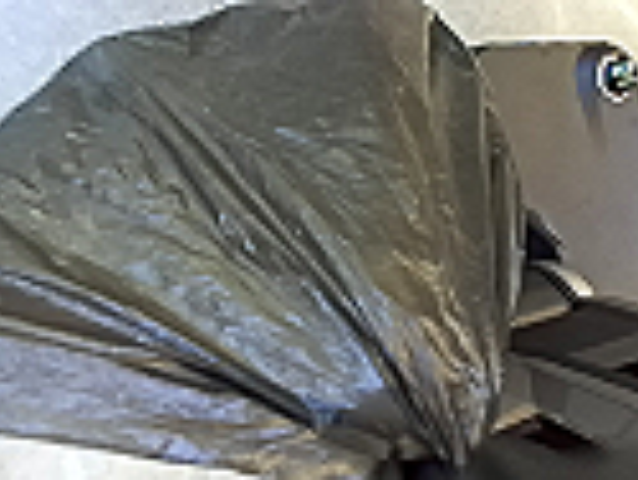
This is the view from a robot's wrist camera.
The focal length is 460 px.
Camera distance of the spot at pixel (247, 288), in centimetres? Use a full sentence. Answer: Measured from the camera, the spot at pixel (247, 288) is 14.0 cm away.
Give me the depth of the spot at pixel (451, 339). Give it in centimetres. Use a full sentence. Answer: The spot at pixel (451, 339) sits 12.4 cm from the camera.
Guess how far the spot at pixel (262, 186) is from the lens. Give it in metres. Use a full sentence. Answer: The depth of the spot at pixel (262, 186) is 0.153 m.
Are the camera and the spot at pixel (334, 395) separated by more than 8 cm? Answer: Yes
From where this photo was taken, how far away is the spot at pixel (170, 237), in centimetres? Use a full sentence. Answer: From the lens, the spot at pixel (170, 237) is about 15.1 cm away.
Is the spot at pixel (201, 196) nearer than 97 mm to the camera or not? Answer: No
